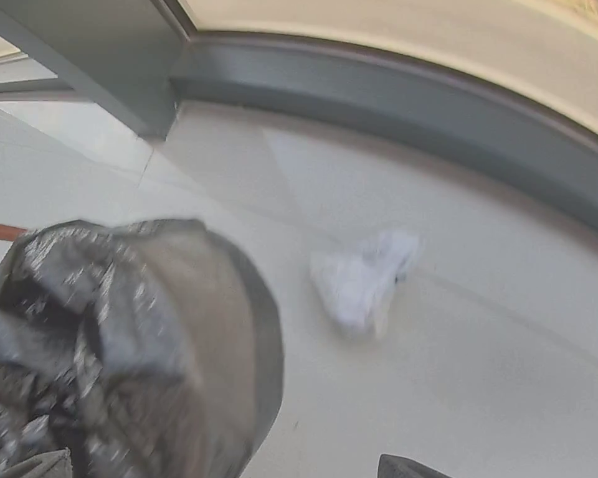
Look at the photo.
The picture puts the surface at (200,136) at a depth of 0.453 metres.
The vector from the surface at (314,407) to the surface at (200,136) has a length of 0.396 metres.
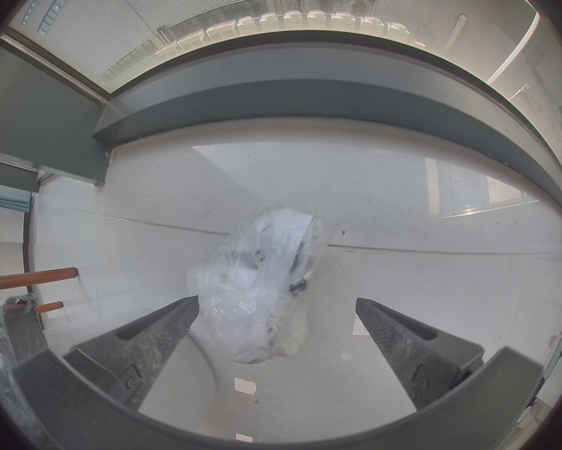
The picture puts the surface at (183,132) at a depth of 0.190 metres.
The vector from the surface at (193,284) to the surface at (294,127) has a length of 0.185 metres.
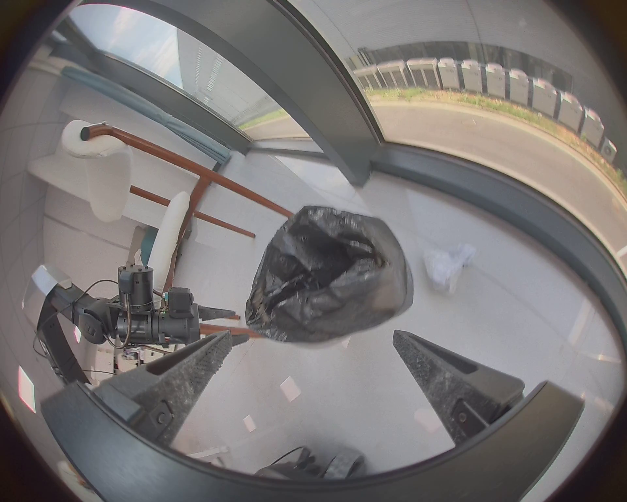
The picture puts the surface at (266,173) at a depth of 1.021 metres.
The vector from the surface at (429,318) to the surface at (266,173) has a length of 1.106 metres.
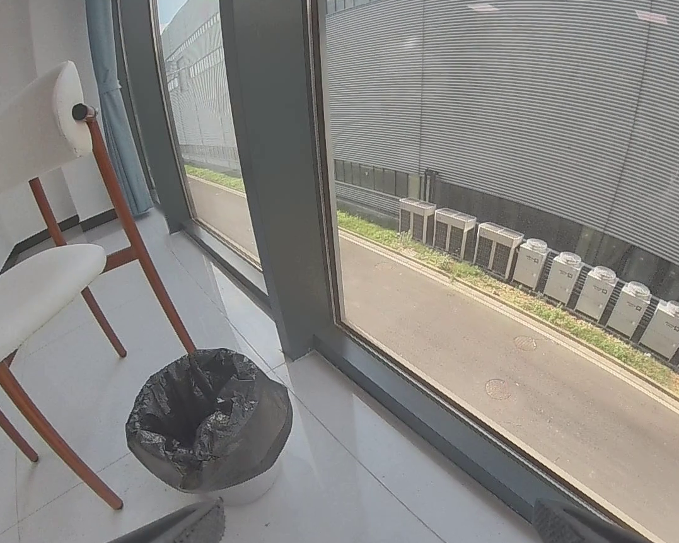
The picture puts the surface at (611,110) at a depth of 0.284 metres.
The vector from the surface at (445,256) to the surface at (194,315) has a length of 0.916 metres.
